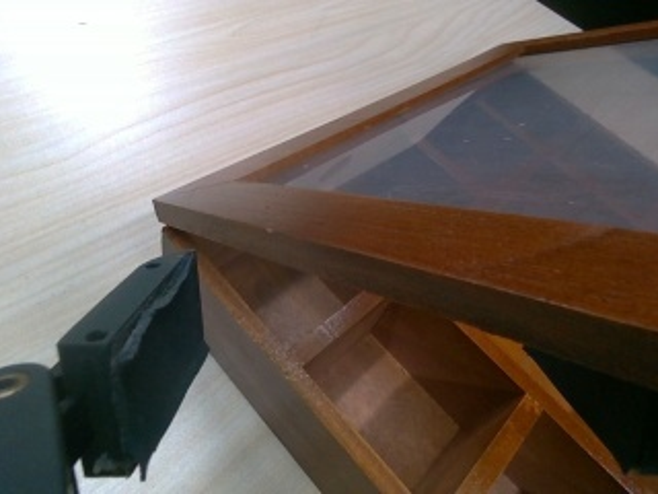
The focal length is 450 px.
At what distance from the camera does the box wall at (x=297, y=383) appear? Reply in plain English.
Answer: The estimated depth of the box wall at (x=297, y=383) from the camera is 12.4 cm.
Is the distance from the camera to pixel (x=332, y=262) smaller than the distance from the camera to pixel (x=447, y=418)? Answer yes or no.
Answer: Yes.
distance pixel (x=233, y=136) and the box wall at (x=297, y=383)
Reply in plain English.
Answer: Measured in 3D, the distance from pixel (x=233, y=136) to the box wall at (x=297, y=383) is 18.2 cm.
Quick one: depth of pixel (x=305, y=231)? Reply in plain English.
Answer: Seen from the camera, pixel (x=305, y=231) lies at a depth of 10.3 cm.
